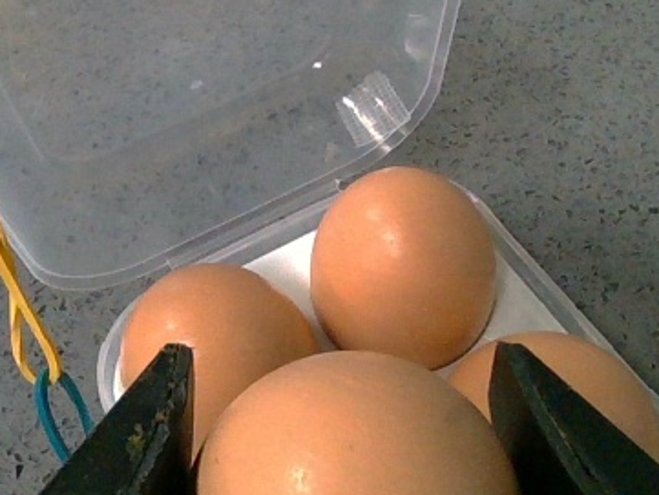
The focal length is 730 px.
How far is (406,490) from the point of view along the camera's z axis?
7.5 cm

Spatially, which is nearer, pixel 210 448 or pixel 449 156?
pixel 210 448

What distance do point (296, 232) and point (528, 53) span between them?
0.453ft

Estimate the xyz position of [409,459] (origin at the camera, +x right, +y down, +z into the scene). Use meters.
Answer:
(0.008, 0.022, 0.077)

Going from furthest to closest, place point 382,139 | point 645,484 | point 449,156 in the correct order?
point 449,156 > point 382,139 > point 645,484

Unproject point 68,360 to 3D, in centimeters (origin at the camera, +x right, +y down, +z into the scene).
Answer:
(-7.4, 3.2, 20.1)

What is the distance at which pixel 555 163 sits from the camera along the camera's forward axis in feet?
0.786

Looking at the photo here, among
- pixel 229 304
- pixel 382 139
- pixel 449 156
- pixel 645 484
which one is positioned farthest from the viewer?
pixel 449 156

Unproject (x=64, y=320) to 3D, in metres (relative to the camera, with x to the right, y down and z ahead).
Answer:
(-0.077, 0.021, 0.208)

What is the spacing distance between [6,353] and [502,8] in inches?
8.62

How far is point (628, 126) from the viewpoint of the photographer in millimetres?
247

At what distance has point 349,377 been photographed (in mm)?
85

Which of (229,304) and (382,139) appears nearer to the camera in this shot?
(229,304)

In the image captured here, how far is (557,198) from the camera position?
0.231 metres

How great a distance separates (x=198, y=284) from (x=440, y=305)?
50mm

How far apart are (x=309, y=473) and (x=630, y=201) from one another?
0.184m

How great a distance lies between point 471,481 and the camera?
0.256 ft

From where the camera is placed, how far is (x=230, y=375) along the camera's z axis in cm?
13.9

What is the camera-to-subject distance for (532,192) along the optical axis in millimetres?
233

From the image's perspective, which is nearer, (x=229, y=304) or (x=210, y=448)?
(x=210, y=448)

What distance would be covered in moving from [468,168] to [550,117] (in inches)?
1.46

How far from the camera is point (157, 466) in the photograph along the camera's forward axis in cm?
7.6
